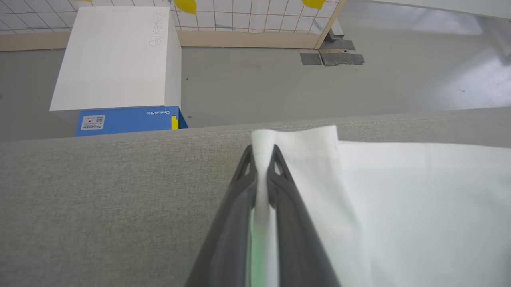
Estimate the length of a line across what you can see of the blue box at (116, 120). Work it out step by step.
Actual size: about 19.2 cm
Opposite edges: (77, 123), (182, 116)
Size in pixels = sqrt((182 - 77)^2 + (123 - 116)^2) = 105 px
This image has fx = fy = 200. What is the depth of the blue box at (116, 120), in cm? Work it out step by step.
Distance = focal length * actual size / size in pixels = 200 * 19.2 / 105 = 36.6 cm
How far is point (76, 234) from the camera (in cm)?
12.8
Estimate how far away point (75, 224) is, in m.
0.13
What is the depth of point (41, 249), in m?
0.12
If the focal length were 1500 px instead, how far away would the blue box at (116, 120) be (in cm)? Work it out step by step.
Distance = focal length * actual size / size in pixels = 1500 * 19.2 / 105 = 274.3 cm
